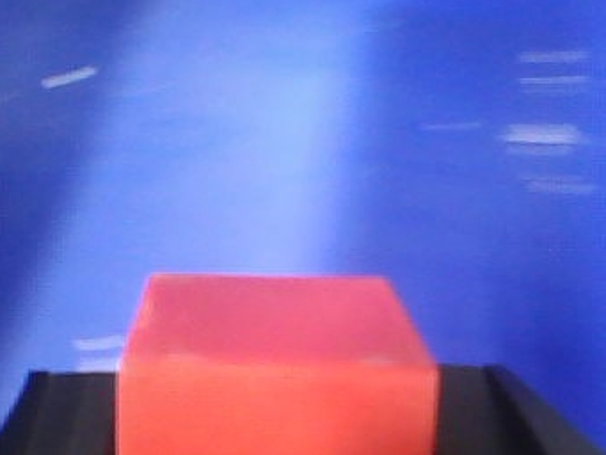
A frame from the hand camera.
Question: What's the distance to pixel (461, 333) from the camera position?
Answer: approximately 39.2cm

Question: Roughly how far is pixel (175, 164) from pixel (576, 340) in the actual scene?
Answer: approximately 20.2cm

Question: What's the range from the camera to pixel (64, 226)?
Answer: approximately 40.1cm

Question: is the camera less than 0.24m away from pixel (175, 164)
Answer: no

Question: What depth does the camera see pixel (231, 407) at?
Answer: approximately 9.0cm

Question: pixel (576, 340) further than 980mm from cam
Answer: no

